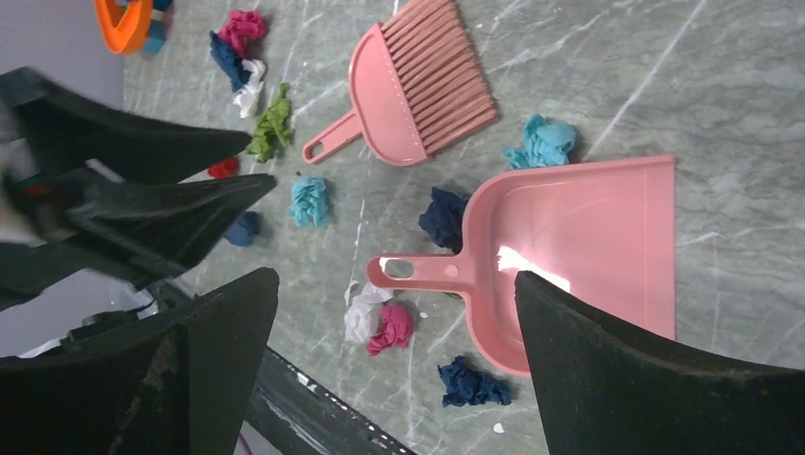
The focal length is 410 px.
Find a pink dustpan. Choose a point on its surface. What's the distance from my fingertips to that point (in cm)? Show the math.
Where the fingertips would meet: pixel (394, 277), depth ≈ 14.9 cm
Pink dustpan: pixel (580, 246), depth ≈ 27.3 cm
Forward = object depth - fingertip depth = 27.3 - 14.9 = 12.4 cm
Right of the fingertips ≈ 11.9 cm
Down from the fingertips ≈ -0.4 cm
Straight-line distance = √(forward² + right² + down²) = √(12.4² + 11.9² + (-0.4)²) = 17.2 cm
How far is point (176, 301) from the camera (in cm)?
59.2
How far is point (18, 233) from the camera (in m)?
0.16
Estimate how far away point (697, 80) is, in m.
0.23
